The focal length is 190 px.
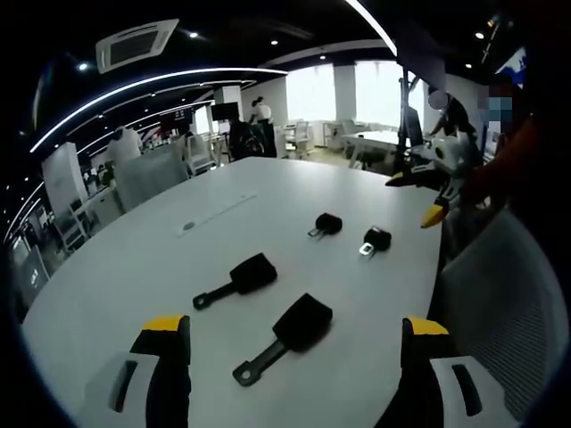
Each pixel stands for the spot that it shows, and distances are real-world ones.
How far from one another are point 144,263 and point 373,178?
80.1cm

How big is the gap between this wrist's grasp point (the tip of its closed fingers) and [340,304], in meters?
0.172

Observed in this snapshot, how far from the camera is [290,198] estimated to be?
569mm

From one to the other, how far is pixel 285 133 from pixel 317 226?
4178 millimetres

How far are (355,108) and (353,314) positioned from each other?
4559 mm

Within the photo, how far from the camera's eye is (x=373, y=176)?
69.0 cm

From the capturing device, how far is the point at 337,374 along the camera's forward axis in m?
0.175

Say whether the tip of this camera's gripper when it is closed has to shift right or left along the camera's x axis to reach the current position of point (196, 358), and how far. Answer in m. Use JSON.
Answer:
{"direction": "left", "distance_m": 0.142}

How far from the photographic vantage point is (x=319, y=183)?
654 millimetres

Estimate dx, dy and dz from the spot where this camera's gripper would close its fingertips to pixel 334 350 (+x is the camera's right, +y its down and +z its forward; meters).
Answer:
(0.048, 0.101, 0.088)

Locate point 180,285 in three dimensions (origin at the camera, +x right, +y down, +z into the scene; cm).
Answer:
(-22.2, 11.3, 31.0)

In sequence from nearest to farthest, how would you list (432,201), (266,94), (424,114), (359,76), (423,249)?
1. (423,249)
2. (432,201)
3. (424,114)
4. (359,76)
5. (266,94)

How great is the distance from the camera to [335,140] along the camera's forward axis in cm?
407.6

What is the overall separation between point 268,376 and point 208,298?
0.165 m

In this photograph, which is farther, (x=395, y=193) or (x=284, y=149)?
(x=284, y=149)

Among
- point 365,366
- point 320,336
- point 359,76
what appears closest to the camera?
point 365,366

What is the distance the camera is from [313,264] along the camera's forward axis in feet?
1.111

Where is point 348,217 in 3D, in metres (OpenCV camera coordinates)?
(0.135, -0.027, 0.459)

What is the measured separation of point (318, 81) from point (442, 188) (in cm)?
495.7

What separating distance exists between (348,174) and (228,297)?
2.087ft

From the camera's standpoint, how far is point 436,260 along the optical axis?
302 millimetres

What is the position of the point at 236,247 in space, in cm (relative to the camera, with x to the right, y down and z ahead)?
(-12.5, 4.3, 39.6)

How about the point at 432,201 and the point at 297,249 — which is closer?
the point at 297,249

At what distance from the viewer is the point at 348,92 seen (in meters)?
3.444

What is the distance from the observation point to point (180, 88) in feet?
11.271

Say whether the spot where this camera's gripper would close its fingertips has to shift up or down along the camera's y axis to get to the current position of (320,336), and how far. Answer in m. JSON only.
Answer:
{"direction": "down", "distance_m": 0.088}

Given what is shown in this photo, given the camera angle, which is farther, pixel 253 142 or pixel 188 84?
pixel 188 84
